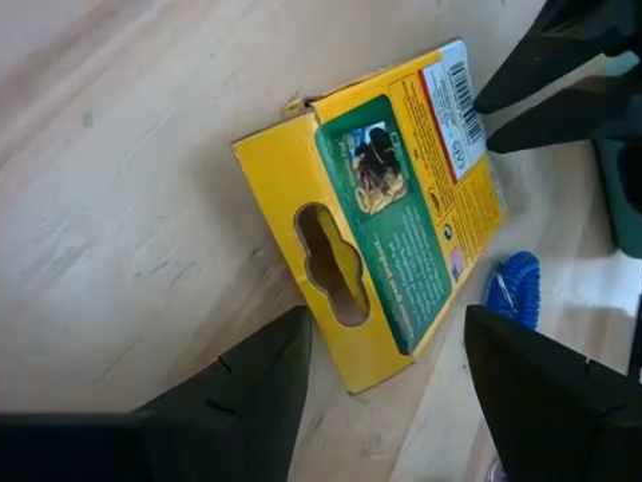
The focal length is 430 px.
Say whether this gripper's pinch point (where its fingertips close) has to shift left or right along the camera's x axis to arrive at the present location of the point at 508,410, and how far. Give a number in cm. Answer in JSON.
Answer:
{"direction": "right", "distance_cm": 1.8}

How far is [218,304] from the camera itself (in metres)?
0.097

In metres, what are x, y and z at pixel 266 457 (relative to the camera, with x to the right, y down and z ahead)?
(-0.008, 0.034, 0.068)

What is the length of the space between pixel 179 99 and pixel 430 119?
0.074 meters

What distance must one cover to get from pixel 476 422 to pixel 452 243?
83 mm

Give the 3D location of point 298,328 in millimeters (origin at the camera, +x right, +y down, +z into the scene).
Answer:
(-4, 18, 90)

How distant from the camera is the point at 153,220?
0.291ft

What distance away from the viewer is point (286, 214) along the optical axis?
0.099 metres

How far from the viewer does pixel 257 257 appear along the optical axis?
0.104 meters

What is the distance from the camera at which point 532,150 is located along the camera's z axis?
210mm

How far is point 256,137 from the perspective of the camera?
9.4 centimetres

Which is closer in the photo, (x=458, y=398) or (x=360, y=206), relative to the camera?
(x=360, y=206)

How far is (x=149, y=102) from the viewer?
0.089 metres

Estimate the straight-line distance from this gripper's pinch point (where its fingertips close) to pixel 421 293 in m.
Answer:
0.016

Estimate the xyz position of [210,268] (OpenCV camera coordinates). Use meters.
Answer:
(-0.024, 0.006, 0.096)

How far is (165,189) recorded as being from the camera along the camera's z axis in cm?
9.0

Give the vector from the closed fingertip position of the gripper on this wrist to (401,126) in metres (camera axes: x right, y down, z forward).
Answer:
(0.004, -0.052, 0.011)

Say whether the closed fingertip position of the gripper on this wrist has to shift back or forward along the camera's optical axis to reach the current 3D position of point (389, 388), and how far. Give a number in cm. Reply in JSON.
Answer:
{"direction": "forward", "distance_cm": 2.7}

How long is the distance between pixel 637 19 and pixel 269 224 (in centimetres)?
14.6

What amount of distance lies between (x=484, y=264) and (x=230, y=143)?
0.121 meters

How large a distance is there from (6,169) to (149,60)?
33mm

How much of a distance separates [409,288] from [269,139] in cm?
5.3

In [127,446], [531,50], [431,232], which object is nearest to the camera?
[127,446]

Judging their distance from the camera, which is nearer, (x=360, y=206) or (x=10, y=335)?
(x=10, y=335)

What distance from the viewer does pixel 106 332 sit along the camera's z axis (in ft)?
0.271

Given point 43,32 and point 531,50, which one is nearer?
point 43,32

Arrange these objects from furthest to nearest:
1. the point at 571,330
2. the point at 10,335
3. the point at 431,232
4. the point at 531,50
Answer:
the point at 571,330 → the point at 531,50 → the point at 431,232 → the point at 10,335
